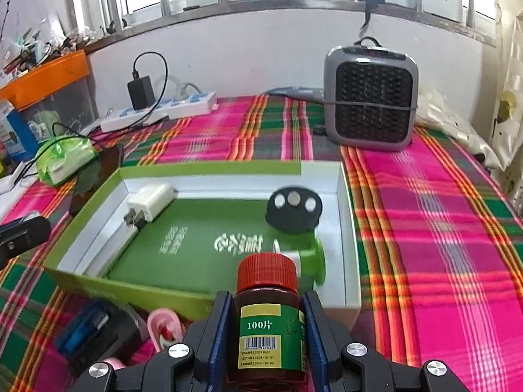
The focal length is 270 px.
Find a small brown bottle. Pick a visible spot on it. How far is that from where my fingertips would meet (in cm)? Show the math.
Where the fingertips would meet: at (266, 305), depth ≈ 12.9 cm
Small brown bottle: at (266, 357), depth ≈ 8.5 cm
Forward = object depth - fingertip depth = 8.5 - 12.9 = -4.4 cm
Right of the fingertips ≈ 0.0 cm
Down from the fingertips ≈ 0.6 cm
Total distance = sqrt(forward^2 + right^2 + down^2) = sqrt((-4.4)^2 + 0.0^2 + 0.6^2) = 4.4 cm
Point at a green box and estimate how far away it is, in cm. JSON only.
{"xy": [255, 179], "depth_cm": 25.5}
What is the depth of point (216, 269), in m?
0.200
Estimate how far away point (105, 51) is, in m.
0.485
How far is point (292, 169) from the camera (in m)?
0.242
